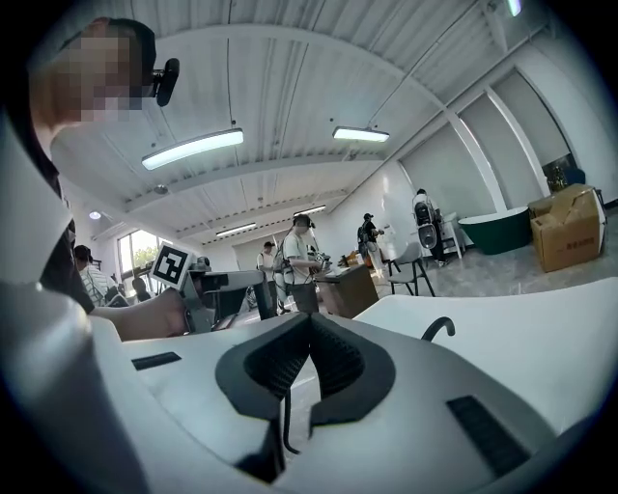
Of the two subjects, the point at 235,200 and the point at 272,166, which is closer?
the point at 272,166

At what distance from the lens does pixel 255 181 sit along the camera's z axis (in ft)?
9.487

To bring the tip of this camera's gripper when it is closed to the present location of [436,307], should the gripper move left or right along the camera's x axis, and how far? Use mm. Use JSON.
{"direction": "right", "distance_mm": 778}

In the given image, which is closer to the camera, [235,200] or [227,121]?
[227,121]

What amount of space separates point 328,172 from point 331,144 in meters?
1.045

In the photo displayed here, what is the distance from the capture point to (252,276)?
242 mm

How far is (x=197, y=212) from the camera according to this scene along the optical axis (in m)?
3.025

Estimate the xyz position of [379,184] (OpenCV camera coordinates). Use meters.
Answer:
(2.083, -1.725, 3.961)

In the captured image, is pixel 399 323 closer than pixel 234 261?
Yes

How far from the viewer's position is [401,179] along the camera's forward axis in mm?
3293

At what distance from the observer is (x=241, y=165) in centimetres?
222.1

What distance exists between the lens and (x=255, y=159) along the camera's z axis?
2252mm

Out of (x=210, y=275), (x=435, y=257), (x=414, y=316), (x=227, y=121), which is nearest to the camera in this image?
(x=210, y=275)

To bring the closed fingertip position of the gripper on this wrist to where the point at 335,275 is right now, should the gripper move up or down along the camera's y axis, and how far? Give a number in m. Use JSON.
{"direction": "down", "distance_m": 0.374}

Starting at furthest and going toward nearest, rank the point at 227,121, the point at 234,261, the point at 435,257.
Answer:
1. the point at 234,261
2. the point at 435,257
3. the point at 227,121

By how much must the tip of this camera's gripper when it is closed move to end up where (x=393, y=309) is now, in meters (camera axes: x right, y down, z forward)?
(0.642, 0.453, 0.850)

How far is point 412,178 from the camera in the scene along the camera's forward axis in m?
3.083

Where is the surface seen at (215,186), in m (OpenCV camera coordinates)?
(-1.840, -1.097, 2.488)

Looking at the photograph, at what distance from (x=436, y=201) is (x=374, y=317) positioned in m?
3.381

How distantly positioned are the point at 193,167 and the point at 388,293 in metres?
3.873

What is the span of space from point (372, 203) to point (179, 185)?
192.54 inches

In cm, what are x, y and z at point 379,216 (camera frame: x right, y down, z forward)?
(219.5, -80.1, 424.3)

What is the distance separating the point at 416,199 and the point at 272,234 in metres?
4.863

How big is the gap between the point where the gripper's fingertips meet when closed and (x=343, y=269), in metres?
1.980

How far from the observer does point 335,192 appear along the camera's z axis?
494.0 cm

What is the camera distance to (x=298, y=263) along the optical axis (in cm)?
166.6

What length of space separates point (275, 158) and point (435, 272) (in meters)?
3.572
